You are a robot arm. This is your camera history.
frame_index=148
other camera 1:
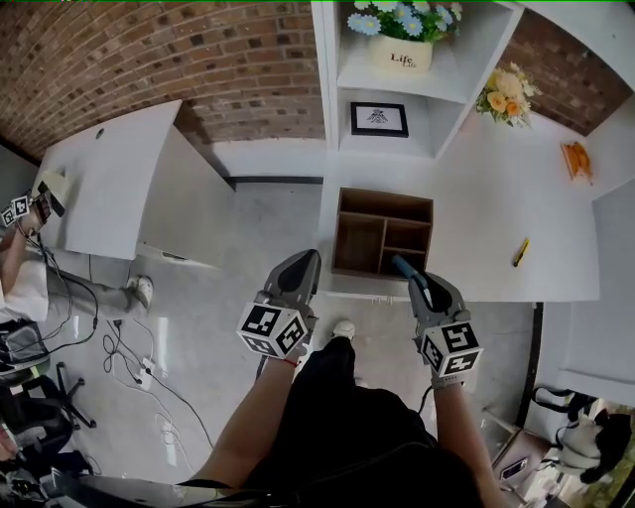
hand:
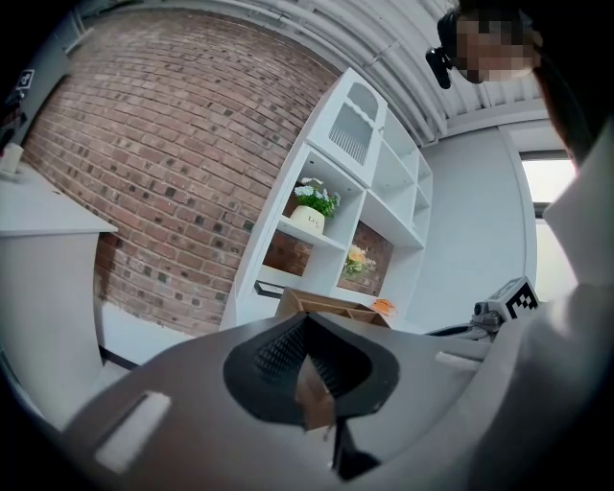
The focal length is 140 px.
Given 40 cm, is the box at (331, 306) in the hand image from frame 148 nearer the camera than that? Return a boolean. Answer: true
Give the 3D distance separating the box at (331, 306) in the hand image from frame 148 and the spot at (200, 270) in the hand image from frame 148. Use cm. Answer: around 60.2 cm
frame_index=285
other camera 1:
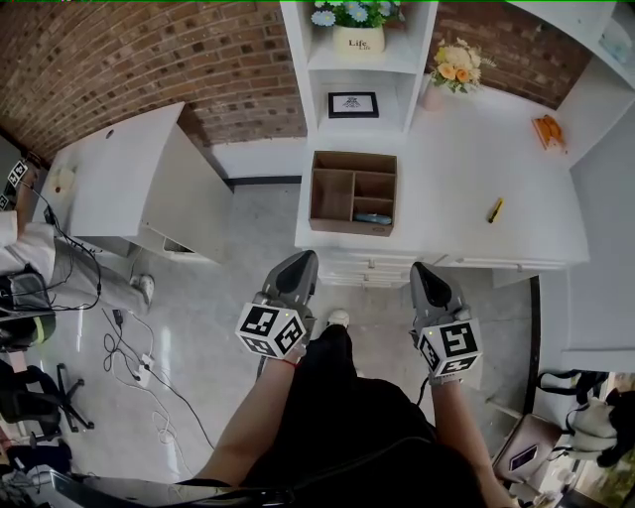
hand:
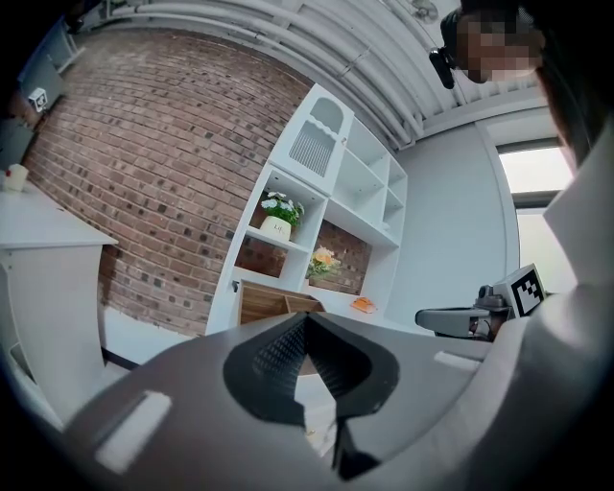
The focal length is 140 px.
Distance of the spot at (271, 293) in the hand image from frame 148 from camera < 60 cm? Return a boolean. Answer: true
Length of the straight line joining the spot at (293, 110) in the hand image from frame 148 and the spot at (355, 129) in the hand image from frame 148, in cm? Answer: around 46.4 cm
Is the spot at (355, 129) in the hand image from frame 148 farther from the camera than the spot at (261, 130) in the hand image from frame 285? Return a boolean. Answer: false
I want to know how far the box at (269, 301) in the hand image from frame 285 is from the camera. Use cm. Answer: around 29.3 cm
